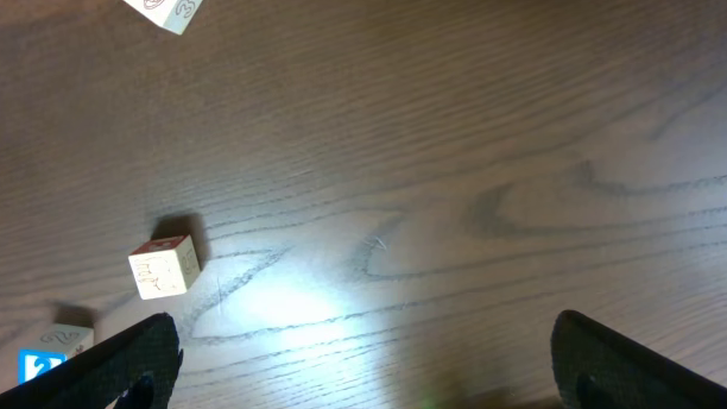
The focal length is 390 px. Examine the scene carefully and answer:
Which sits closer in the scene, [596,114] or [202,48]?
[202,48]

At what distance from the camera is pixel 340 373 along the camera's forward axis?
0.980 ft

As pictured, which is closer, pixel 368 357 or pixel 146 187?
pixel 146 187

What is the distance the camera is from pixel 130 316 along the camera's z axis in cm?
27.7

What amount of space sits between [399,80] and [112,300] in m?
0.253

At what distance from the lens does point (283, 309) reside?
283 millimetres

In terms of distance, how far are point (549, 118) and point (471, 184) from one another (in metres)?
0.068

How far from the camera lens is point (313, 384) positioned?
11.78 inches

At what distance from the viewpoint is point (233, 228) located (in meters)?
0.265

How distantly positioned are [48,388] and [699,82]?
1.182 ft

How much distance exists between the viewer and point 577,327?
8.2 cm

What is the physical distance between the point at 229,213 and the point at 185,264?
1.69 inches

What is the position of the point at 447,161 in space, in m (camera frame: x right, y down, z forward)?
(0.057, -0.030, 0.263)

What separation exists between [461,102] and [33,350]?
328 millimetres

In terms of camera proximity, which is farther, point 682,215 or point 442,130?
point 682,215

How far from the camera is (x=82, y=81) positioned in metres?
0.236

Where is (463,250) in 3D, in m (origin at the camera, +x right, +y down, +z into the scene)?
(0.072, 0.033, 0.280)

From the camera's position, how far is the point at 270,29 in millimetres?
236

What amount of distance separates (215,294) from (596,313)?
289 mm

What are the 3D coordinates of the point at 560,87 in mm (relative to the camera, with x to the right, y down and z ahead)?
(131, -78, 255)

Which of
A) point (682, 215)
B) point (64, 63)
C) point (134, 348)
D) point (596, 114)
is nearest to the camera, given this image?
point (134, 348)

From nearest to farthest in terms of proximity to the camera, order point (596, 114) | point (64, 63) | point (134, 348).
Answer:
point (134, 348) < point (64, 63) < point (596, 114)

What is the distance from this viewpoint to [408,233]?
0.898 feet
